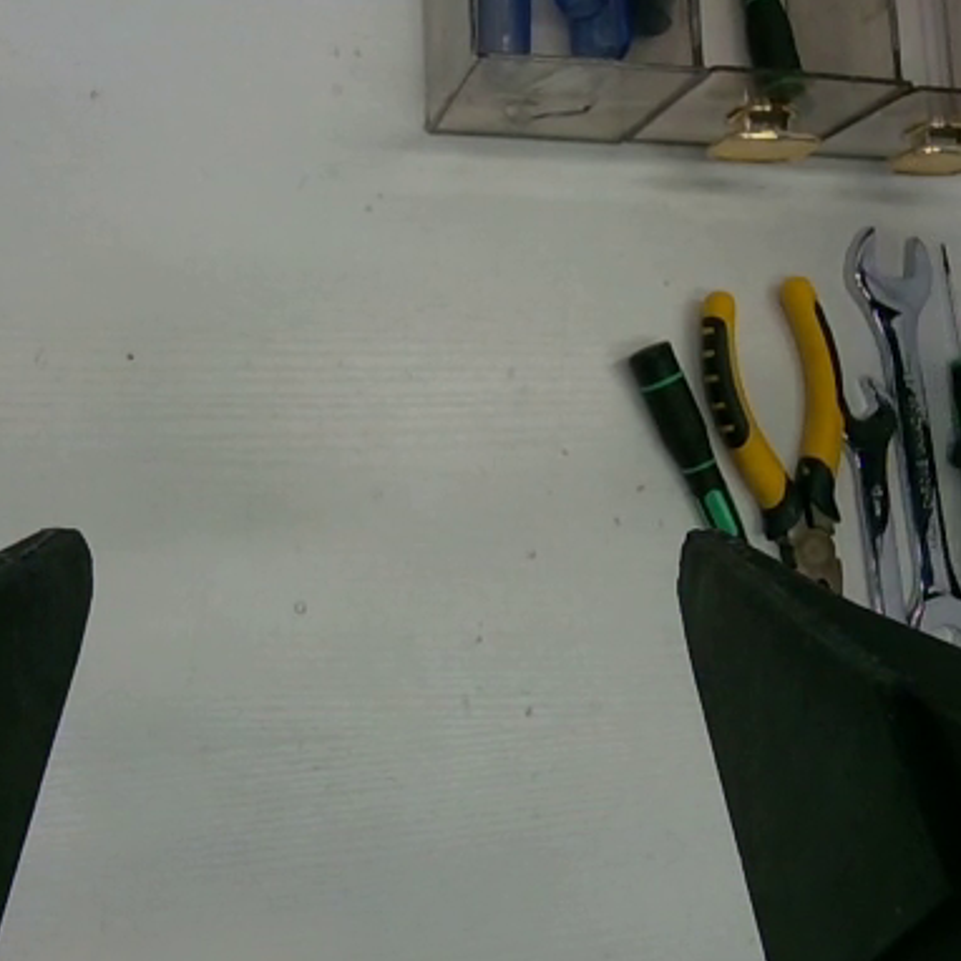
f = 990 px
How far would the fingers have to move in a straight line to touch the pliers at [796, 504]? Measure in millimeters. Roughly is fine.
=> 263 mm.
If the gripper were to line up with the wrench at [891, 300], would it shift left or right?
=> Right.
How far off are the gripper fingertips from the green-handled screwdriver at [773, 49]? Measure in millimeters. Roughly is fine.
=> 320 mm.
